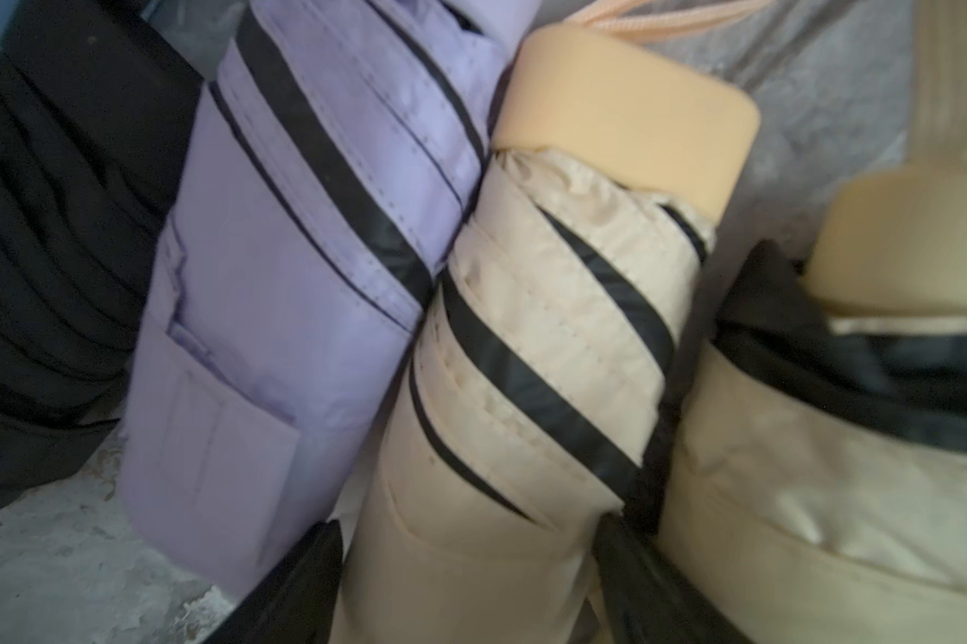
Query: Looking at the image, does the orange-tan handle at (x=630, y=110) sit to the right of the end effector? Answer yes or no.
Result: Yes
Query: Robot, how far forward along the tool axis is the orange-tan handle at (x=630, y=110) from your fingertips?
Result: Approx. 1.9 cm.
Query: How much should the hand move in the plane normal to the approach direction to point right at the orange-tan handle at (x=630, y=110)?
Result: Right 3.1 cm, up 9.1 cm.
